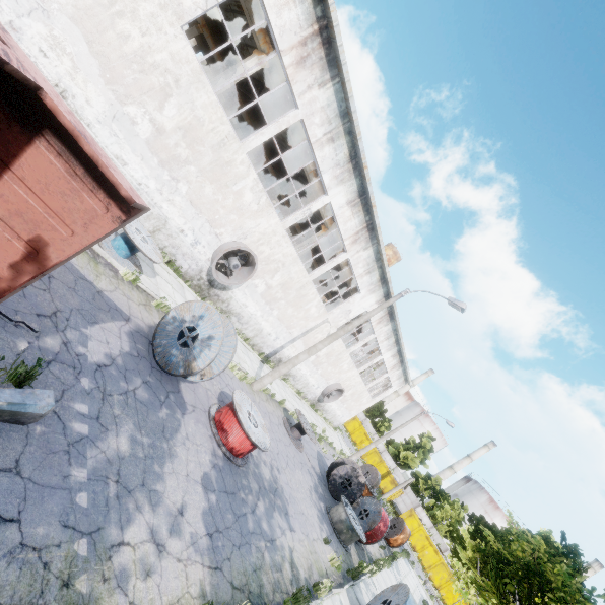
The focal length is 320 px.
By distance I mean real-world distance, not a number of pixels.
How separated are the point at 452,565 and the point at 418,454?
3727 cm

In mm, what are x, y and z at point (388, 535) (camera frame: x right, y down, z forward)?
(6601, 17928, 24594)

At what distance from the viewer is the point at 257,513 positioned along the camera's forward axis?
882 cm

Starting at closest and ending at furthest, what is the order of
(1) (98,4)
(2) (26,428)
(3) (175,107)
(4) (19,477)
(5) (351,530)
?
(4) (19,477) → (2) (26,428) → (1) (98,4) → (3) (175,107) → (5) (351,530)

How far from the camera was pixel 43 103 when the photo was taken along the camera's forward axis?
9.70ft

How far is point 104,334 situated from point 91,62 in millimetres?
8045

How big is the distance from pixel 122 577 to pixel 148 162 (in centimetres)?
1173

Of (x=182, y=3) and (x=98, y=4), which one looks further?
(x=182, y=3)

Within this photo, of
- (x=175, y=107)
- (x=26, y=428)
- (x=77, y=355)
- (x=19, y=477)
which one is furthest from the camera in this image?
(x=175, y=107)

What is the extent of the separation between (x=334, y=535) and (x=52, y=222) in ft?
51.8

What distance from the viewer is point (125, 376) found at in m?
7.00

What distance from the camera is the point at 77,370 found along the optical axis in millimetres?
5826

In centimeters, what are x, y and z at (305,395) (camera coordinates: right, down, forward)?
(23, 810, 2803)

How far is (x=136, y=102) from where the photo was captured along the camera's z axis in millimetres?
10406

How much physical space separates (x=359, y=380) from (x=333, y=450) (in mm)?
6746

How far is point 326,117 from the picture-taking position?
13246 mm

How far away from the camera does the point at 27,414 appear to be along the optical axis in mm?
4149

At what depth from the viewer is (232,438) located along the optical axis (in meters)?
9.27

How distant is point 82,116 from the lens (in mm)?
10081

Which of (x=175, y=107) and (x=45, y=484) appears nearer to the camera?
(x=45, y=484)

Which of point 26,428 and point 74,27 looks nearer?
point 26,428

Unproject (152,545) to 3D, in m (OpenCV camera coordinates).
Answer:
(-2.38, 3.87, 5.08)

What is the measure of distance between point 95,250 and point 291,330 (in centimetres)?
1366
